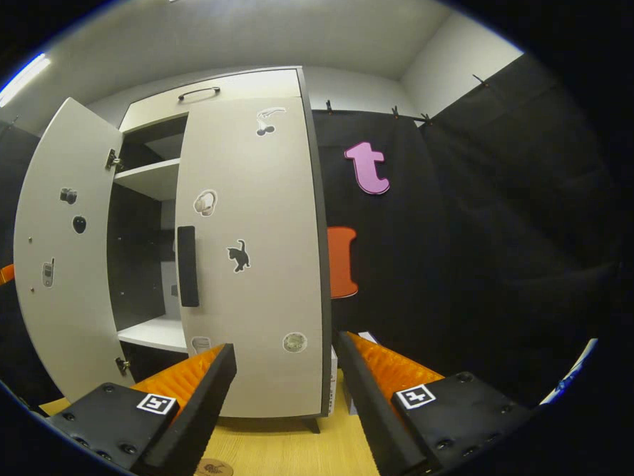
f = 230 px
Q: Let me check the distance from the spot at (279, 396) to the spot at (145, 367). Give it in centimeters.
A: 47.0 centimeters
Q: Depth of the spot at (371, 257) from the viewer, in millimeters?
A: 900 millimeters
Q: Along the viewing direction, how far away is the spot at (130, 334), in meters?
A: 0.397 meters
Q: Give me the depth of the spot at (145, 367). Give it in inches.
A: 17.4 inches
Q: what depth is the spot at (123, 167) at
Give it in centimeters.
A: 43.5 centimeters
